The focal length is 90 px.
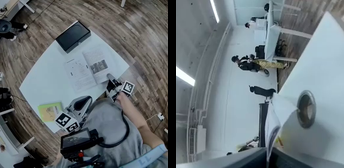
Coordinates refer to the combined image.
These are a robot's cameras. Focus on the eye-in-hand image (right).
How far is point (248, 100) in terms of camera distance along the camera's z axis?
3.565 m

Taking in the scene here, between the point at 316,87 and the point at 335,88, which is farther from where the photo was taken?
the point at 316,87

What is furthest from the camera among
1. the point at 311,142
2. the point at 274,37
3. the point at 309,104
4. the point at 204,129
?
the point at 204,129

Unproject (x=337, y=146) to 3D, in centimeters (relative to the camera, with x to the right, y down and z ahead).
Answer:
(7.8, 6.0, 5.6)

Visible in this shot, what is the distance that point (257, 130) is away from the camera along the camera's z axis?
3.089 meters

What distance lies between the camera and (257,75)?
3.989 m

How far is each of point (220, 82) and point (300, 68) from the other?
13.579ft

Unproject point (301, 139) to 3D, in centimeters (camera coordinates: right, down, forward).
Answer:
(7.6, 10.0, 13.3)

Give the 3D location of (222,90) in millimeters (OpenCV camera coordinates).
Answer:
(-1619, 254, 3743)

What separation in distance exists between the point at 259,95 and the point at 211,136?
256.8cm

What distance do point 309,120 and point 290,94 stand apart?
0.380 ft

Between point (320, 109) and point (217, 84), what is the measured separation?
4.243 m

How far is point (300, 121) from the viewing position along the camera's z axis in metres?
0.150

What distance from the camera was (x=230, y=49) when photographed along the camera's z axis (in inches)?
179.79

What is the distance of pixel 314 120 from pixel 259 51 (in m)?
4.167

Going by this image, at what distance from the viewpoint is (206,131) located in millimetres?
3027

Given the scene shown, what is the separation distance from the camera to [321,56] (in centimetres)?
11.0

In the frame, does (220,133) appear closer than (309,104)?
No

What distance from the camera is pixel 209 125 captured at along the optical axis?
313.2 centimetres

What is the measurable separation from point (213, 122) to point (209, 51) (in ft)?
10.427

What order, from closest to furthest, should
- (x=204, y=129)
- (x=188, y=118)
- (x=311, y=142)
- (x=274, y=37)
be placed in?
(x=311, y=142) < (x=274, y=37) < (x=188, y=118) < (x=204, y=129)

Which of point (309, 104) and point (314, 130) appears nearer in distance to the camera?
point (314, 130)

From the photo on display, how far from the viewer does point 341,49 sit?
0.073 metres
